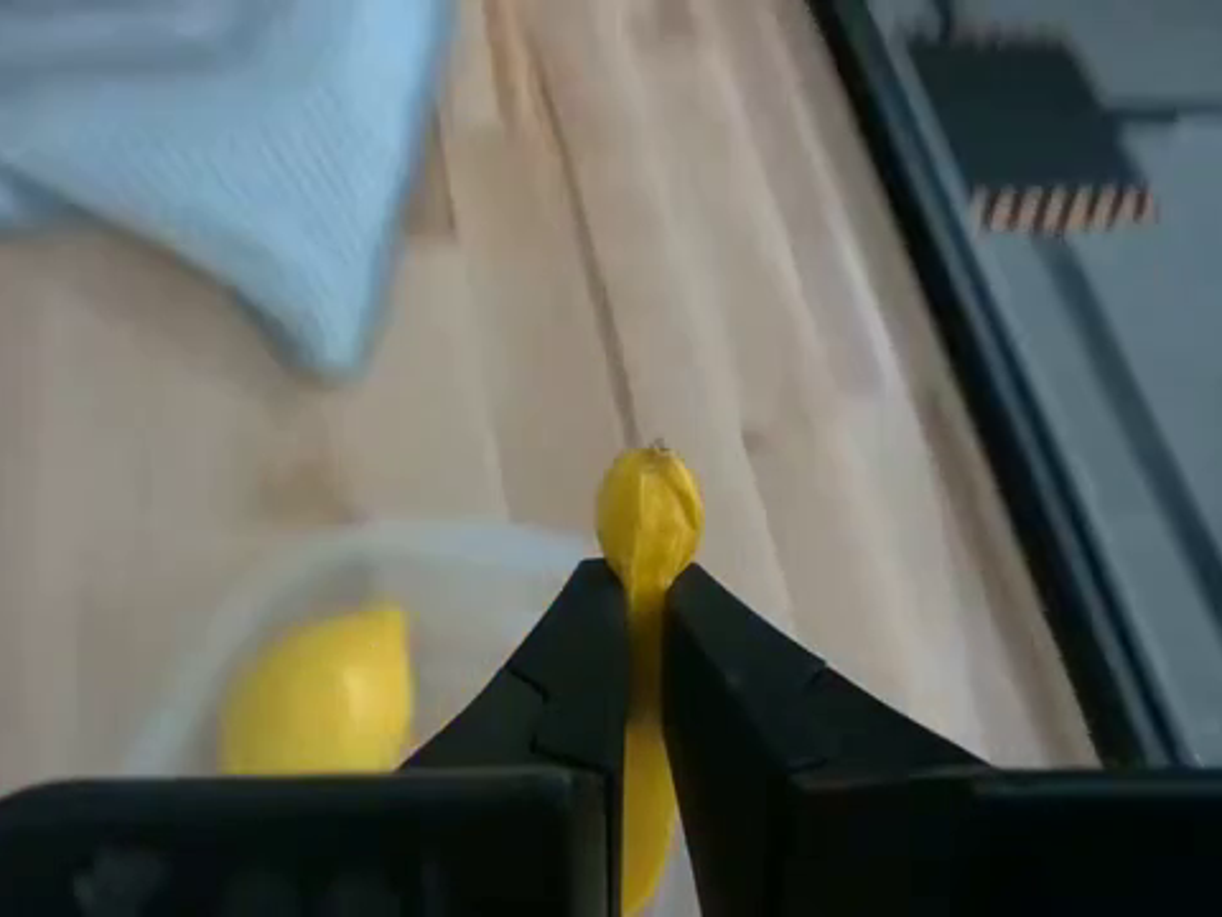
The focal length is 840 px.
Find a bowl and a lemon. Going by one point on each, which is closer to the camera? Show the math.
Bowl: at (408, 561), depth ≈ 25.2 cm
Lemon: at (316, 709), depth ≈ 19.1 cm
Depths: 19.1 < 25.2
Answer: lemon
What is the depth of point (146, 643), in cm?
22.8
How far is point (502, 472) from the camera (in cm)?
26.9
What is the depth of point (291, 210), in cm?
26.3
